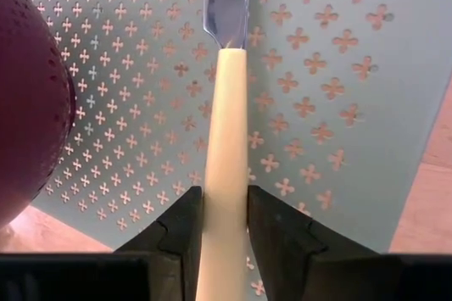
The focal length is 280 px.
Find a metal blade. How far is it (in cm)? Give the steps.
Position in the image: (222, 17)
Edges: (203, 22), (247, 22)
Span in the image = 247 - 203 = 44 px
True span: about 1.8 cm
Distance = focal length * true span / span in the image = 280 * 1.8 / 44 = 11.5 cm
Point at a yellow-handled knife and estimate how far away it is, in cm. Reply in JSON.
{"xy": [225, 123], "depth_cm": 10.1}
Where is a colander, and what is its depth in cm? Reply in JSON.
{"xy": [1, 123], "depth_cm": 8.9}
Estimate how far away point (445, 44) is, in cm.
8.2
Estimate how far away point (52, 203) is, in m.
0.186
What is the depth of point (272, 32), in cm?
10.4
